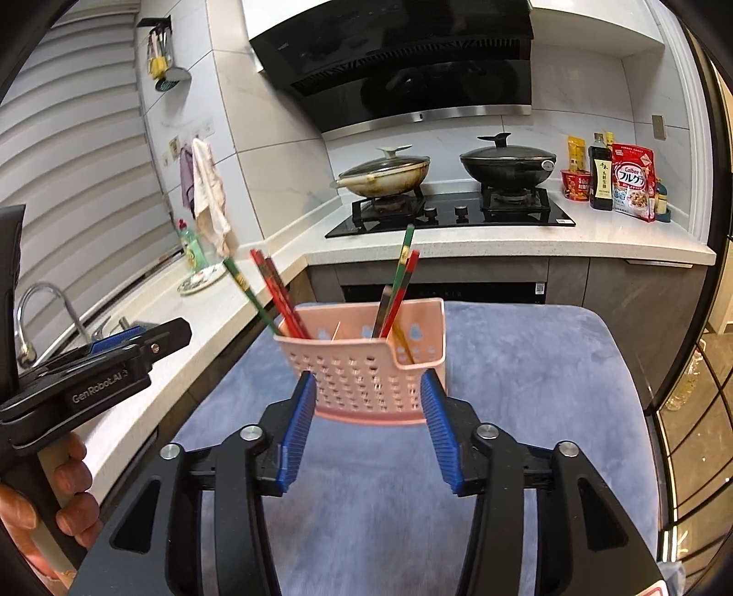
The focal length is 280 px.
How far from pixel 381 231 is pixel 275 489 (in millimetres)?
792

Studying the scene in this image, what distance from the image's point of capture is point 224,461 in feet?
0.211

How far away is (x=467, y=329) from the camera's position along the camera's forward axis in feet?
1.512

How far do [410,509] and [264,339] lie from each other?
1.455 ft

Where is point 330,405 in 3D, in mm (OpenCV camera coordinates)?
(-50, 125, 352)

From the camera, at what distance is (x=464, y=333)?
1.494ft

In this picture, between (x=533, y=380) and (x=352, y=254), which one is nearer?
(x=533, y=380)

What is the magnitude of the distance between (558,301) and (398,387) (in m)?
0.590

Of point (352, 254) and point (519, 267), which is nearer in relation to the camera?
point (519, 267)

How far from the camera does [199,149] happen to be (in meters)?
0.685

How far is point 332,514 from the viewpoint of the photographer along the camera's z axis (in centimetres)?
24.8

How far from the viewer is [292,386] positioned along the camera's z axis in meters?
0.432

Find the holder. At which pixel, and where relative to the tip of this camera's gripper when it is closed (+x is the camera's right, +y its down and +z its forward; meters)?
[366,367], offset (-0.003, 0.024, 0.159)

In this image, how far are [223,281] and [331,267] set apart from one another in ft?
1.106

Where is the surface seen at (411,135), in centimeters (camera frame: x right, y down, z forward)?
(17.7, -71.6, 101.5)

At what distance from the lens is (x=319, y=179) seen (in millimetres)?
1124

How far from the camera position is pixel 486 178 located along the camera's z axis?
2.385ft

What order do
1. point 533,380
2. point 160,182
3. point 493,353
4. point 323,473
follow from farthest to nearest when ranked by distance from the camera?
point 160,182, point 493,353, point 533,380, point 323,473
